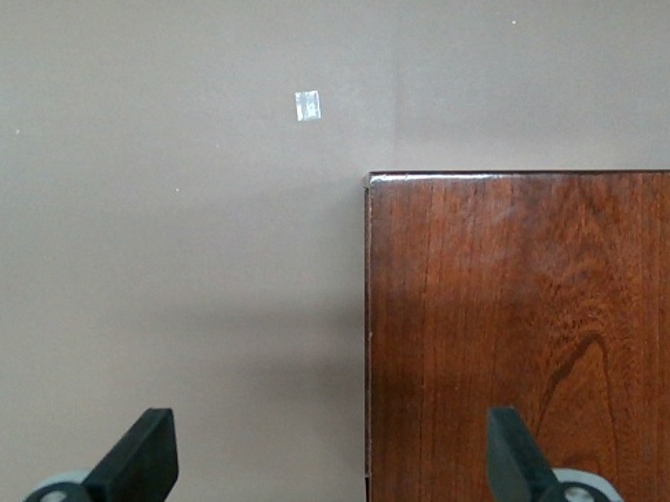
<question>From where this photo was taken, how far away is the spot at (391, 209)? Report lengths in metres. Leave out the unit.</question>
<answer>0.366</answer>
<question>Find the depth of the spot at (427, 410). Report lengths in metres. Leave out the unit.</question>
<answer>0.381</answer>
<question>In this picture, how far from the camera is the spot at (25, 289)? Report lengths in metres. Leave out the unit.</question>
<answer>0.592</answer>
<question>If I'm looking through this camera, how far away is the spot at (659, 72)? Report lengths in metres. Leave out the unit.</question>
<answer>0.549</answer>
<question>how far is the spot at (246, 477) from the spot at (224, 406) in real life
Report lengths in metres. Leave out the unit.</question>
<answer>0.088</answer>
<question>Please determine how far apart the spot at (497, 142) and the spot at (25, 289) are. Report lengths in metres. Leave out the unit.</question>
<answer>0.541</answer>
